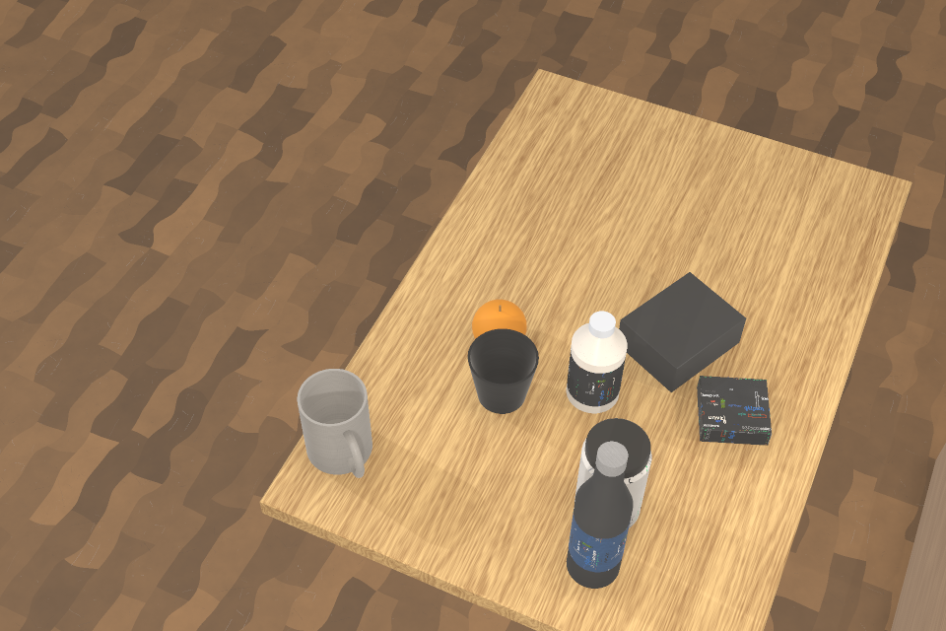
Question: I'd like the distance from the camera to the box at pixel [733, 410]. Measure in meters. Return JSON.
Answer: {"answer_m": 1.48}

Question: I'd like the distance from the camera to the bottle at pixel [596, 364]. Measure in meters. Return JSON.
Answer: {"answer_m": 1.43}

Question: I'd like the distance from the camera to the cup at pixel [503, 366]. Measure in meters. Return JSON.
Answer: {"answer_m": 1.53}

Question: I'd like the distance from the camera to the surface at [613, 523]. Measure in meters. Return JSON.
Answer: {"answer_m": 1.25}

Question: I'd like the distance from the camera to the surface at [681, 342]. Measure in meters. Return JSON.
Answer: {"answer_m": 1.51}

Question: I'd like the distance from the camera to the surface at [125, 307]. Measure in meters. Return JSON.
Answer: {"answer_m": 2.39}

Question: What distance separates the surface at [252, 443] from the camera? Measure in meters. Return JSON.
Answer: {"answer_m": 2.20}

